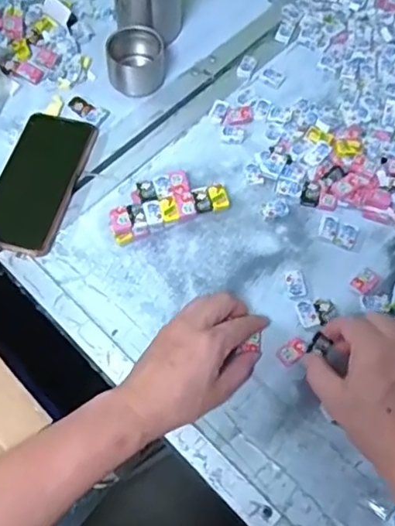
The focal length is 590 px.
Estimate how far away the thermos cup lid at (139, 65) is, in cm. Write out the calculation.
Endpoints: (136, 25), (136, 97)
Physical size ≈ 8.1 cm
Apparent size = 97 - 25 = 72 px
Depth = focal length × physical size / apparent size = 590 × 8.1 / 72 = 66.4 cm
